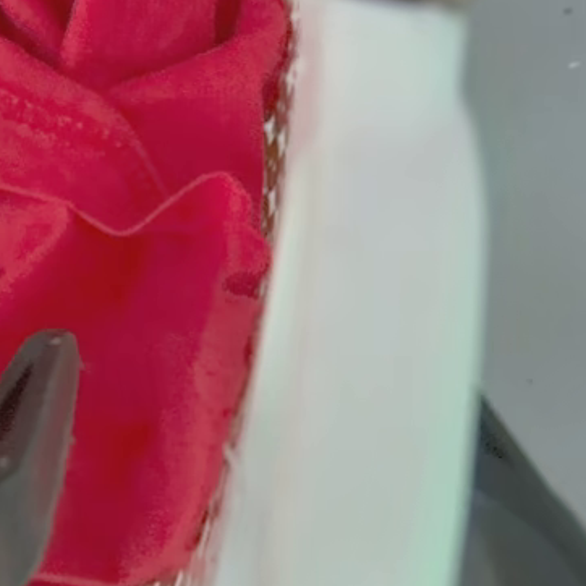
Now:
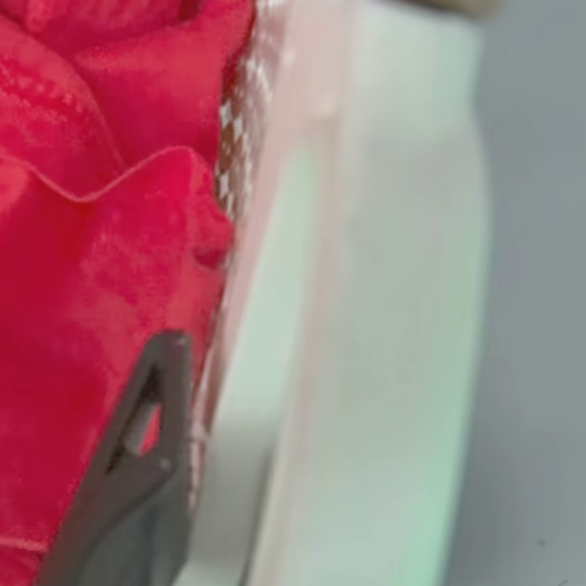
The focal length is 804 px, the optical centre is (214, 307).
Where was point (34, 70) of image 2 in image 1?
moved
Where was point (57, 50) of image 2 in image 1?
moved
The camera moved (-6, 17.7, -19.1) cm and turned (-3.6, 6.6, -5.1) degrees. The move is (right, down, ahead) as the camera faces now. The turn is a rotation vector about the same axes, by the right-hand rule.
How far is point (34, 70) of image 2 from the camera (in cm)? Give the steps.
Match in image 1: it moved, so can't triangulate
Estimated depth ≈ 13.4 cm
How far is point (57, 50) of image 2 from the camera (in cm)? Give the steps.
Match in image 1: it moved, so can't triangulate
Estimated depth ≈ 14.0 cm
